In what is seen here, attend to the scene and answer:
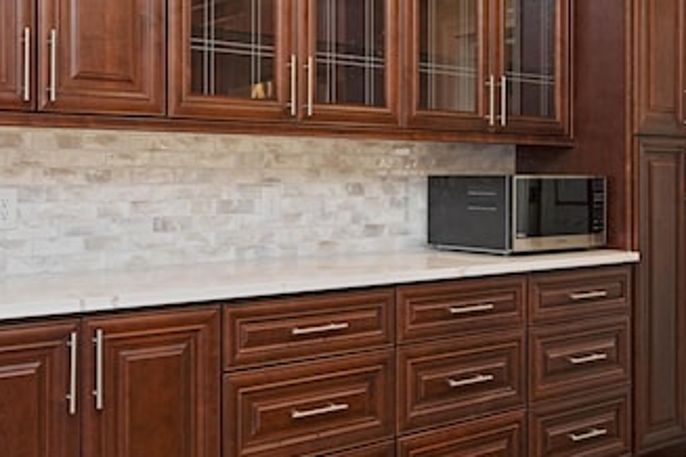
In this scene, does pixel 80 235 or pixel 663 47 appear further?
pixel 663 47

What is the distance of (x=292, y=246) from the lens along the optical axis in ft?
10.9

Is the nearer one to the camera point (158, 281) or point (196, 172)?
point (158, 281)

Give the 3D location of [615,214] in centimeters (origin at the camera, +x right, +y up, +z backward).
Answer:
(106, 5, -360)

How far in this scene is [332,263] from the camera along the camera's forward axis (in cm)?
312

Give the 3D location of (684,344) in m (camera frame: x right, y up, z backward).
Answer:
(1.38, -0.47, -3.75)

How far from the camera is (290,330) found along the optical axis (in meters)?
2.57

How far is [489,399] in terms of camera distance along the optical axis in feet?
10.1

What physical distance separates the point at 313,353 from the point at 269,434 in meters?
0.25

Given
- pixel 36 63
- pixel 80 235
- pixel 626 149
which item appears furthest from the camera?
pixel 626 149

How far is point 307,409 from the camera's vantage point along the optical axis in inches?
103

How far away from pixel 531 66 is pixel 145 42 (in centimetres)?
163

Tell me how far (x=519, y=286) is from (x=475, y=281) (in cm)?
21

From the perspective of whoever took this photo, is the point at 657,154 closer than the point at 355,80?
No

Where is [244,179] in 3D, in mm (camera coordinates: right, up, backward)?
(-336, 170, -3200)

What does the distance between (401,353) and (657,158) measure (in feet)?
4.85

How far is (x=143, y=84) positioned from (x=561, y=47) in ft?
5.99

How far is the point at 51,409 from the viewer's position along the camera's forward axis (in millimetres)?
2184

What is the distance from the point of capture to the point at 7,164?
2708 millimetres

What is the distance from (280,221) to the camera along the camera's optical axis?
10.8 ft

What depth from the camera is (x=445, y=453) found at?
117 inches

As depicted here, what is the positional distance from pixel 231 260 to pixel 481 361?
0.90m

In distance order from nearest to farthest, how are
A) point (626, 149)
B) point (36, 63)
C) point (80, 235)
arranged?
1. point (36, 63)
2. point (80, 235)
3. point (626, 149)
